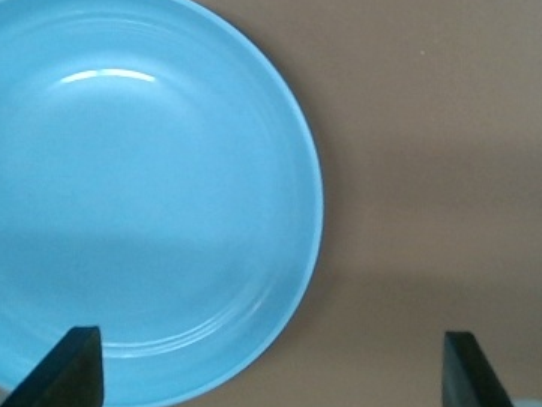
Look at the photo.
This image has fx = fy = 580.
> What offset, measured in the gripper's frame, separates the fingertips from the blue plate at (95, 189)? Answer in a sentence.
The move is 9.3 centimeters left, 1.9 centimeters up and 11.7 centimeters forward.
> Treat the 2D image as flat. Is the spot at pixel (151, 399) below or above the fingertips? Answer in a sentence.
In the 2D image, the spot at pixel (151, 399) is below the fingertips.
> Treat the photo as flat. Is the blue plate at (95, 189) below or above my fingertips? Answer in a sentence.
In the photo, the blue plate at (95, 189) is above the fingertips.
